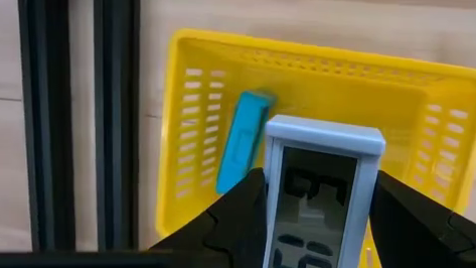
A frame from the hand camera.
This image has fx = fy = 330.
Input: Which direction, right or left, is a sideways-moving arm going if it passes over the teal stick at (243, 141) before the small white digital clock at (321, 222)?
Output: right
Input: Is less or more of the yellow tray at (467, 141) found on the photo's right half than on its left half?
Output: more
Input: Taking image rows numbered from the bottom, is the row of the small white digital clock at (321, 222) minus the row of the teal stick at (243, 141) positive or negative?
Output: negative
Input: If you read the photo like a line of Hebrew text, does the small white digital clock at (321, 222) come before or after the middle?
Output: before
